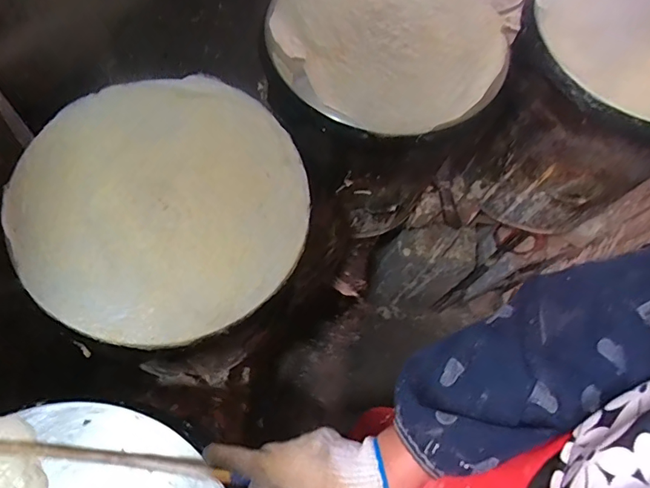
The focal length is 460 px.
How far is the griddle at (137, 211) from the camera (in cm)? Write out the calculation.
Edges: (1, 211), (309, 211)
True span ≈ 39.6 cm
Span in pixels = 309 − 1 = 308 px
Depth = focal length × true span ÷ span in pixels = 460 × 39.6 ÷ 308 = 59.1 cm
